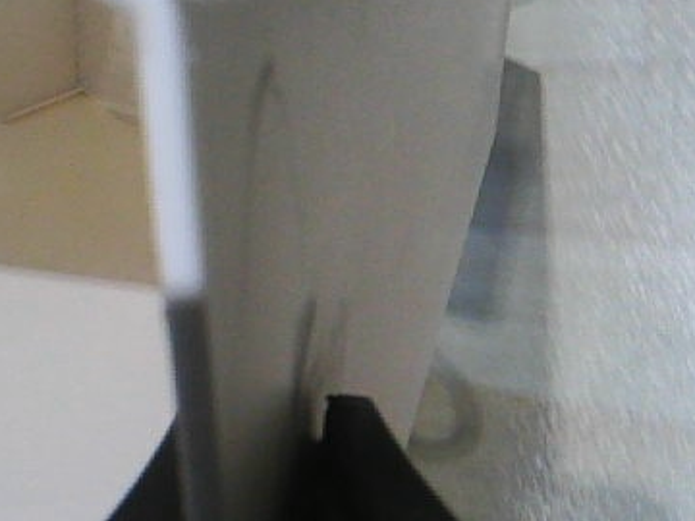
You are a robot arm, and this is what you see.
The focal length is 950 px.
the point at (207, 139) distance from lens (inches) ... 2.7
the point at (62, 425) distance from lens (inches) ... 12.2
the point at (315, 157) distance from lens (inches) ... 3.7
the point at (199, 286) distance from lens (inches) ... 2.8
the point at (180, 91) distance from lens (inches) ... 2.5
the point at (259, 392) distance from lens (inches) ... 3.5
